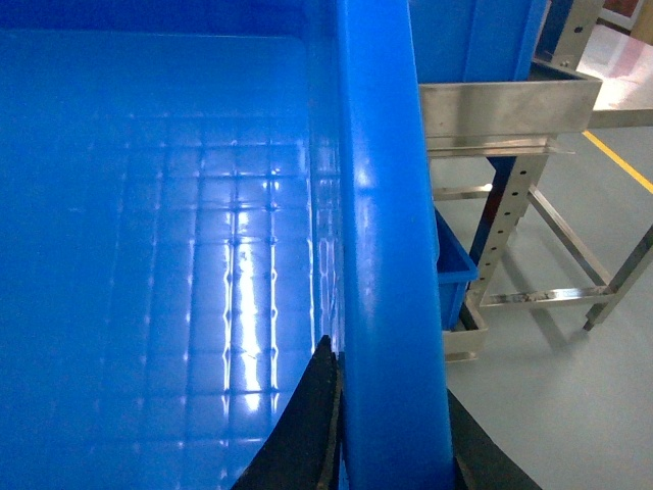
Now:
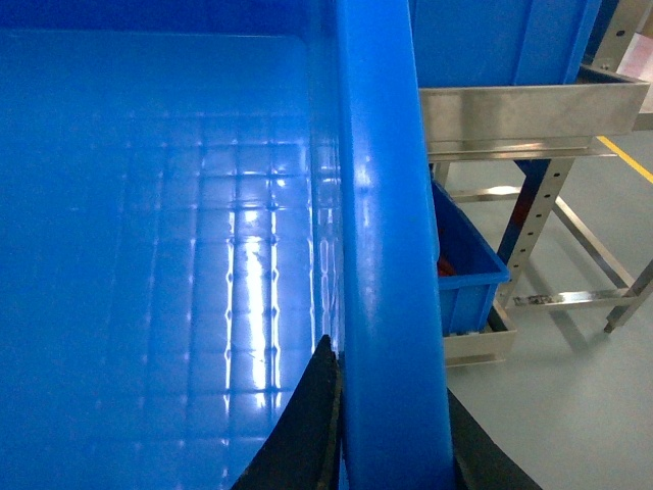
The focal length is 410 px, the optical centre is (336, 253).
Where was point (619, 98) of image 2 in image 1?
[572, 95]
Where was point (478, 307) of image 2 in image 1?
[448, 305]
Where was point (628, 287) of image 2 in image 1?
[605, 284]
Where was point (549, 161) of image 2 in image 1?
[515, 159]
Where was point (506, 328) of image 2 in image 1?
[477, 326]
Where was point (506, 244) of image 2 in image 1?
[478, 242]
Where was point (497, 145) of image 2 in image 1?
[451, 143]
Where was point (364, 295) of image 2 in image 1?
moved
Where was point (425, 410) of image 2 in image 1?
on the gripper
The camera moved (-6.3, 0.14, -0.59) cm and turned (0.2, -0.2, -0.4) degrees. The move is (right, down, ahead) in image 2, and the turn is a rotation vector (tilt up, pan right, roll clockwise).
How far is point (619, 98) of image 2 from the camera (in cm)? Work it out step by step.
Same point in image 1: (572, 95)
Lens distortion: small
Corrected for the turn = (572, 95) rotated by (-0.2, 0.2, 0.4) degrees = (575, 98)
Disparity in x = 575 - 619 = -44 px
Pixels from centre = 575 - 336 = 239 px
Depth = (focal length × move right - pixels from centre × move ahead) / disparity = (410 × (-6.3) - 239 × (-0.59)) / (-44) = (-2583 - (-141.01)) / (-44) = -2441.99 / (-44) = 55.5 cm
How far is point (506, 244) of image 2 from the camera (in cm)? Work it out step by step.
Same point in image 1: (478, 242)
Lens distortion: small
Corrected for the turn = (478, 242) rotated by (-0.2, 0.2, 0.4) degrees = (480, 244)
Disparity in x = 480 - 506 = -26 px
Pixels from centre = 480 - 336 = 144 px
Depth = (focal length × move right - pixels from centre × move ahead) / disparity = (410 × (-6.3) - 144 × (-0.59)) / (-26) = (-2583 - (-84.96)) / (-26) = -2498.04 / (-26) = 96.1 cm
